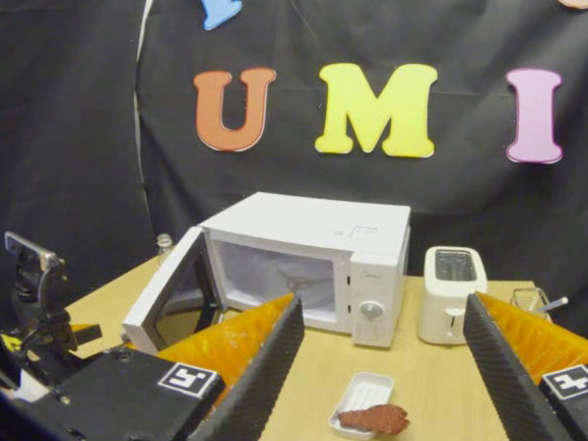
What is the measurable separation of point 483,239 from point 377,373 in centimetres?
60.7

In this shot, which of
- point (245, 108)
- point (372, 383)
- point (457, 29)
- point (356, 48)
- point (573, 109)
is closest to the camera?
point (372, 383)

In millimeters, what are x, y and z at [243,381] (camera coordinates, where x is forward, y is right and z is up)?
(91, -19, -57)

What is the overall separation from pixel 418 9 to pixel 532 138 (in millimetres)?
572

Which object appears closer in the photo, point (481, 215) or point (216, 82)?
point (481, 215)

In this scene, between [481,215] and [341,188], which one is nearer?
[481,215]

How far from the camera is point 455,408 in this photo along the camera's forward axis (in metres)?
0.424

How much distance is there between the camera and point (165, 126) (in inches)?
46.42

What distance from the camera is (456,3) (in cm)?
67.4

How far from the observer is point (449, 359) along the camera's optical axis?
55.1cm

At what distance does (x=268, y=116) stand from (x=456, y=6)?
0.729m

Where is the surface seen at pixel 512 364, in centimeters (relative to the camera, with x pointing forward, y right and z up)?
(7.8, 6.4, -5.7)

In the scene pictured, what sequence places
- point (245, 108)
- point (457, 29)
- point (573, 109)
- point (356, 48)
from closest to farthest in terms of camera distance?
point (573, 109) < point (457, 29) < point (356, 48) < point (245, 108)

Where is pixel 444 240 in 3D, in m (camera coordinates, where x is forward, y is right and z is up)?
(0.937, 0.460, -0.081)

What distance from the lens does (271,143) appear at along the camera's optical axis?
106.1 cm

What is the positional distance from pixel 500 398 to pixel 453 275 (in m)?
0.573

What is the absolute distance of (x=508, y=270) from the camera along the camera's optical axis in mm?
880

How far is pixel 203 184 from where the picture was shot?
120.2 centimetres

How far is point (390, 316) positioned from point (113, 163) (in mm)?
1100

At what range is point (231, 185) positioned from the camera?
116.4 cm

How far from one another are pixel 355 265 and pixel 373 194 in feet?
1.654

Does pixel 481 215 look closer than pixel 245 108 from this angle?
Yes

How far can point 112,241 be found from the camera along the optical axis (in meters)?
1.130
